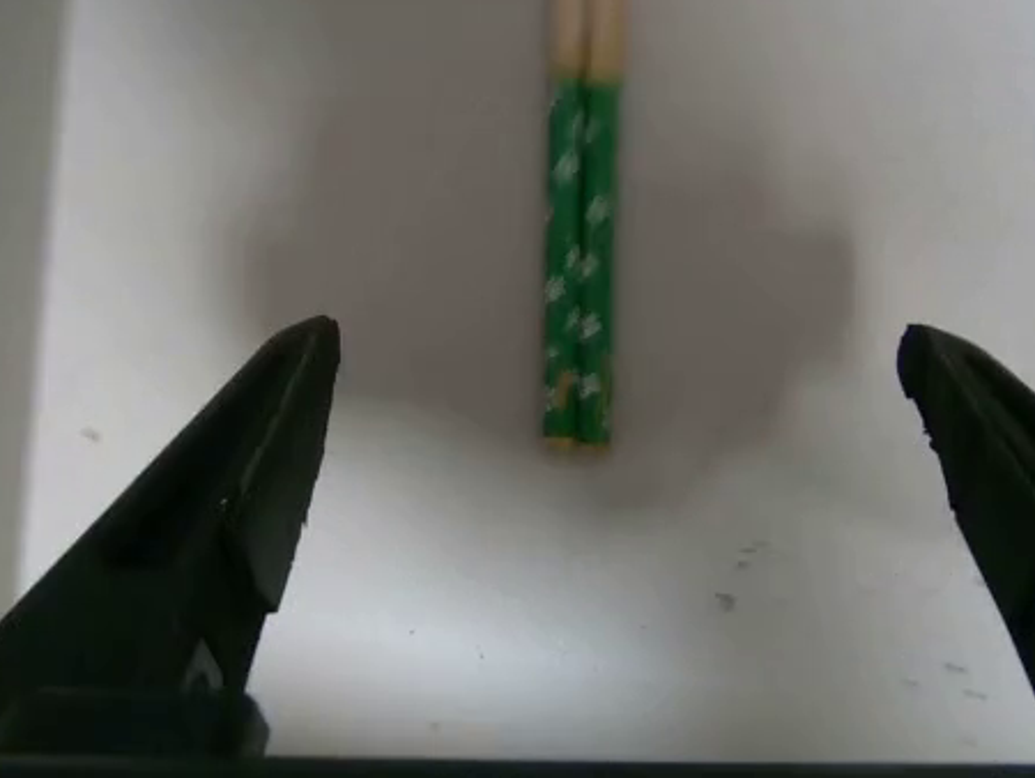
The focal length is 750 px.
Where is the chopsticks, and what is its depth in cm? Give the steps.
Location: (578, 224)
Endpoints: (547, 197), (616, 199)
Apparent span = √((616 - 547)² + (199 - 197)²) = 69 px
Real span ≈ 1.4 cm
Depth = focal length × real span / apparent span = 750 × 1.4 / 69 = 15.2 cm
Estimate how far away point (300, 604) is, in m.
0.163
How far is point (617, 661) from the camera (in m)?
0.167
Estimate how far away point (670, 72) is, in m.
0.145
